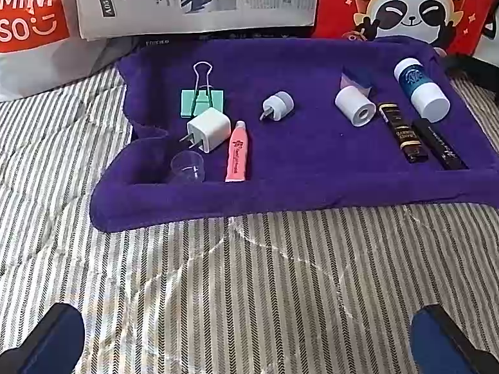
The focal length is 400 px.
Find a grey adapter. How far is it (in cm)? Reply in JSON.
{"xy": [277, 106], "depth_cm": 36.7}
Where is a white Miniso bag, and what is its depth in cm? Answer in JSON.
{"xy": [10, 6], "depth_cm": 30.8}
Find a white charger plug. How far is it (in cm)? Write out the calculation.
Position in the image: (208, 130)
Endpoints: (192, 141), (227, 117)
Apparent size = sqrt((227 - 192)**2 + (141 - 117)**2) = 42 px
Actual size ~ 3.8 cm
Depth = focal length * actual size / apparent size = 400 * 3.8 / 42 = 36.2 cm
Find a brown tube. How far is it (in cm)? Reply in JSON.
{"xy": [402, 132], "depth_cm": 36.3}
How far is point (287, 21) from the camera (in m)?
0.42
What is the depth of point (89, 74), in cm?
42.9
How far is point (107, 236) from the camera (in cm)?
30.4
